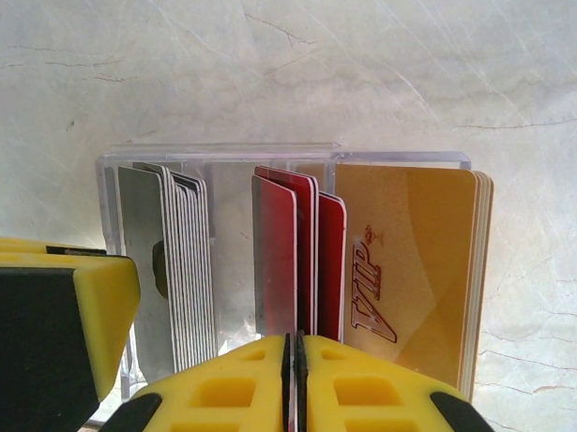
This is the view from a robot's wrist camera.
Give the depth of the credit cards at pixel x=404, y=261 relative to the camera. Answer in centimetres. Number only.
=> 9.6
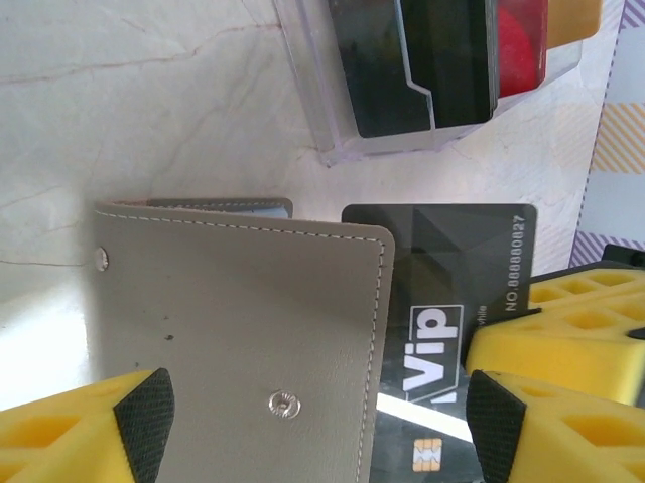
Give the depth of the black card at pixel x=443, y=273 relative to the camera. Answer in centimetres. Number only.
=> 10.7
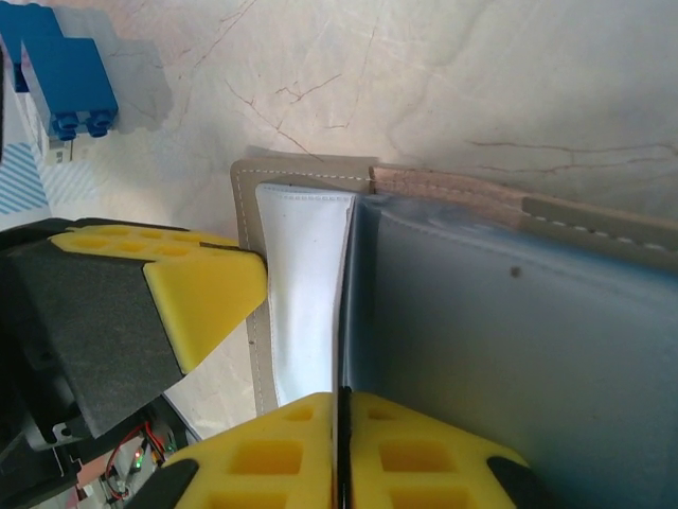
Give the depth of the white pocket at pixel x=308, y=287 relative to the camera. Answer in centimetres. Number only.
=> 12.6
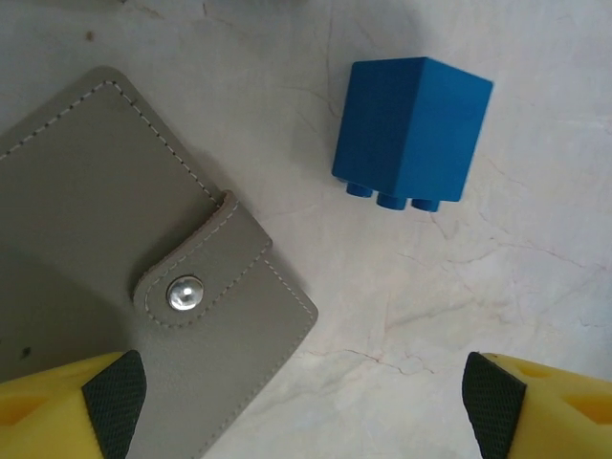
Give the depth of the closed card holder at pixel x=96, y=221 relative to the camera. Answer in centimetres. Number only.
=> 8.9
